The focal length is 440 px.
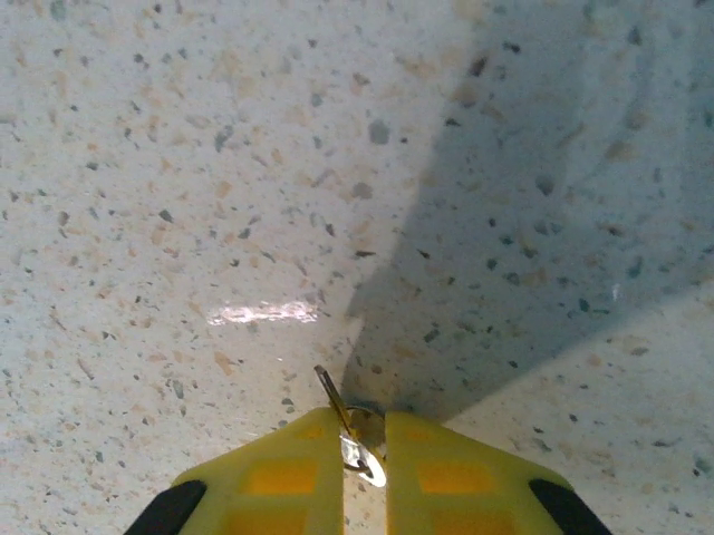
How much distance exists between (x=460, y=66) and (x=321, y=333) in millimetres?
55

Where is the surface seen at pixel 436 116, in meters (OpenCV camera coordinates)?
(0.012, -0.025, 0.069)

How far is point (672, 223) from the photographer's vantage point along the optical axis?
2.63 inches

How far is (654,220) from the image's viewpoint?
0.07m

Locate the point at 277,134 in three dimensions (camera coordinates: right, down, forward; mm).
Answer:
(-14, -24, 76)

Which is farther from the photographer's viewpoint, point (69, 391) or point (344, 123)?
point (69, 391)

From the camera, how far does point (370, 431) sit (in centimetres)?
9.4

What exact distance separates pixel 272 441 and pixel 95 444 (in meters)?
0.07

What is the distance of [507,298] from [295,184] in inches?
1.69

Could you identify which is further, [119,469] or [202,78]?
[119,469]

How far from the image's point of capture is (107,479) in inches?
4.93

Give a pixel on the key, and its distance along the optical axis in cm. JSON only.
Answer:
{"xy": [341, 426], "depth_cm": 8.8}

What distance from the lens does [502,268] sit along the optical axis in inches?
2.97

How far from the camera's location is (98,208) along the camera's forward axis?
0.09 m

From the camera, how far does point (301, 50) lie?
70 millimetres

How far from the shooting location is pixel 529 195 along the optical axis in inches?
2.76

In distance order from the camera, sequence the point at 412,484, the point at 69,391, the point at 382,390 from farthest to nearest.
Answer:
the point at 69,391 → the point at 382,390 → the point at 412,484

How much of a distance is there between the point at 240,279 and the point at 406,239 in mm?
35
